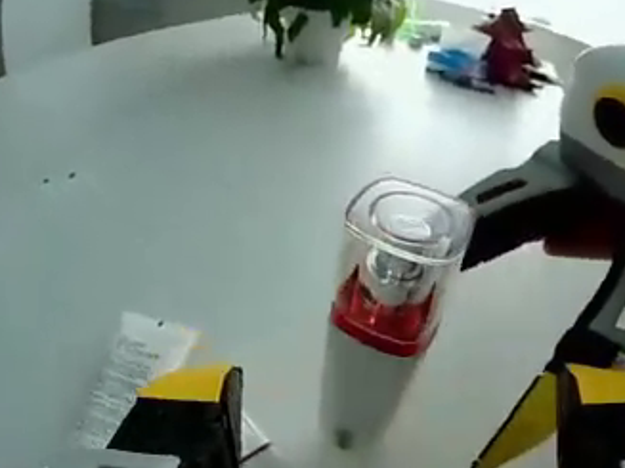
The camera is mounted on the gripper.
the depth at the flat white sachet seen at (136, 363)? No need to be exact.

0.24 m

Work out how far point (257, 272) is from the white table seen at (67, 209). No need to be exact.

0.23 m

Is the white table seen at (67, 209) more distant from the camera than 0.82 m? Reply YES or NO.

NO

Check whether the distance from the camera to the skincare bottle seen at (383, 323) exceeds 0.2 m. Reply YES or NO.

NO

Determine whether point (71, 272) is positioned at a distance of less than 0.4 m from the camera. Reply YES or NO.

YES

